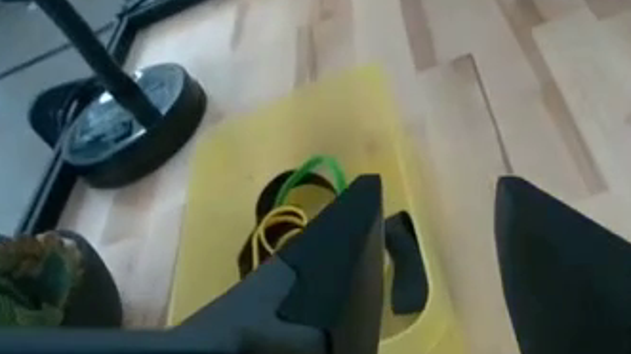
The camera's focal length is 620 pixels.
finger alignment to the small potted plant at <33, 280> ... 19 cm to the left / 14 cm down
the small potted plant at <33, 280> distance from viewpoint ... 32 cm
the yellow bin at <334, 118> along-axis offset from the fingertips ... 27 cm
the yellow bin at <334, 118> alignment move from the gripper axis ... 4 cm to the left / 9 cm down
